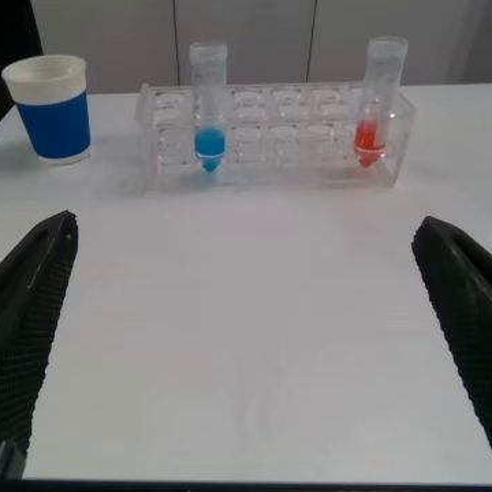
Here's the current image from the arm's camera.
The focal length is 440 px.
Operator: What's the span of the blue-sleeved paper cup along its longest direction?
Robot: 0.107 m
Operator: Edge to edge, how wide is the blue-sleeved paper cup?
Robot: 0.063 m
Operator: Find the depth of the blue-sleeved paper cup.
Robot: 0.397 m
